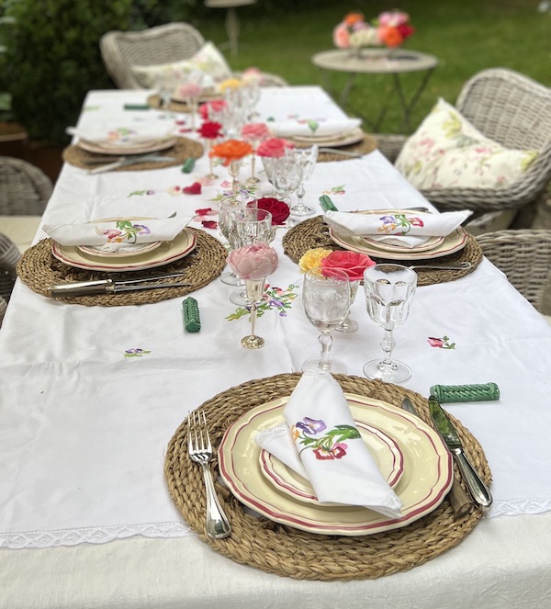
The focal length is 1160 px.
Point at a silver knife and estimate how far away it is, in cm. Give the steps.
Pixel: (106, 287)
Edges: (47, 290), (188, 283)
Size in pixels = sqrt((188 - 47)^2 + (290 - 283)^2) = 141 px
Real size: about 24.3 cm
Distance from the camera = focal length * real size / size in pixels = 1160 * 24.3 / 141 = 199.9 cm
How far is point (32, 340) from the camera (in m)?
1.862
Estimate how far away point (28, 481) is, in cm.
157.1
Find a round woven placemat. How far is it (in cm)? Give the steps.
Pixel: (305, 544)
Edges: (164, 467), (467, 533)
Size in pixels = sqrt((467 - 164)^2 + (533 - 467)^2) = 310 px
Real size: about 39.6 cm
Distance from the camera = focal length * real size / size in pixels = 1160 * 39.6 / 310 = 148.2 cm
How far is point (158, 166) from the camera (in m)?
2.706
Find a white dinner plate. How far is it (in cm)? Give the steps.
Pixel: (343, 518)
Edges: (220, 468), (452, 472)
Size in pixels = sqrt((452 - 220)^2 + (472 - 468)^2) = 232 px
Real size: about 30.6 cm
Distance from the camera = focal length * real size / size in pixels = 1160 * 30.6 / 232 = 153.0 cm
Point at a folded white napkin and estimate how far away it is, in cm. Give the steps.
Pixel: (118, 232)
Edges: (50, 236), (187, 223)
Size in pixels = sqrt((187 - 50)^2 + (236 - 223)^2) = 138 px
Real size: about 25.0 cm
Distance from the camera = focal length * real size / size in pixels = 1160 * 25.0 / 138 = 210.1 cm
